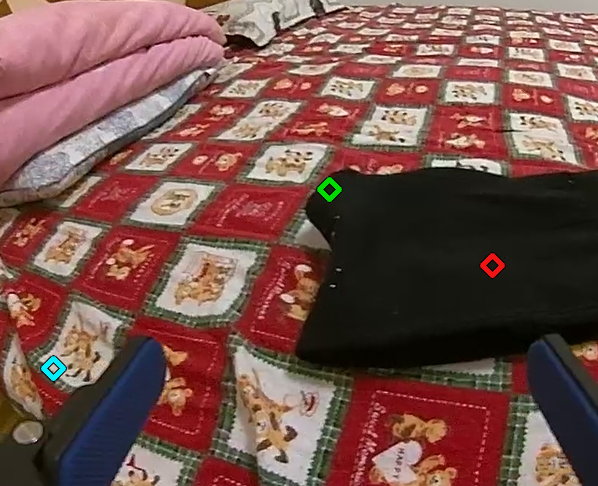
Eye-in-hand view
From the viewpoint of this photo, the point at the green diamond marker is 0.340 m away.
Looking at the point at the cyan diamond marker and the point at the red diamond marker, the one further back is the point at the cyan diamond marker.
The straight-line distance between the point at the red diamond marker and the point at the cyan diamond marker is 0.352 m.
